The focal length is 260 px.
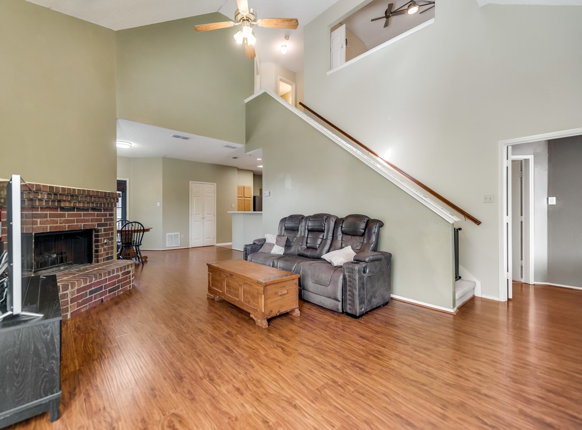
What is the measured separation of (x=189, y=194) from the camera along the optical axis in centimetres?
808

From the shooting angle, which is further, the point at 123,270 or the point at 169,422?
the point at 123,270

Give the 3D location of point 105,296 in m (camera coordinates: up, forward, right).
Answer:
(-1.02, 3.28, -2.34)

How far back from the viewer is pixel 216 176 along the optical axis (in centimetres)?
870

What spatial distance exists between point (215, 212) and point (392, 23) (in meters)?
7.07

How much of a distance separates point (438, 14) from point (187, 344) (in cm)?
543

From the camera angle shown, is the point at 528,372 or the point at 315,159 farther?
the point at 315,159

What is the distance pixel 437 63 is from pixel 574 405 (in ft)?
13.8

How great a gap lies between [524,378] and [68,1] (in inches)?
244

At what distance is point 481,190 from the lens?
347 cm

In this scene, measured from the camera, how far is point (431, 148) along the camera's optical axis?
13.0 feet

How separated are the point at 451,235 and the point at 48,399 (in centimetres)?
346

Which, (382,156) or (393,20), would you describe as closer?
(382,156)

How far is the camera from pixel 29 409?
1.34 m

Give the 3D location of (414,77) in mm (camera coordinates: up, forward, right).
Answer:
(2215, 4223, 1999)

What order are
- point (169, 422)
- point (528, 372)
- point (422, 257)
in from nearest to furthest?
point (169, 422) → point (528, 372) → point (422, 257)

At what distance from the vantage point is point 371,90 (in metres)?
4.85

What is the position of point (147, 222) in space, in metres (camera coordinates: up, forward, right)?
(-0.23, 7.64, -4.20)

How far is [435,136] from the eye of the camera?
12.9 feet

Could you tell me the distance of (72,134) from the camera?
12.3 ft

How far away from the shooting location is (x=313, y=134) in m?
4.68

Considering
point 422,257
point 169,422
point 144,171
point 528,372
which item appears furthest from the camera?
point 144,171

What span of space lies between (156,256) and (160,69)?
4.21 meters
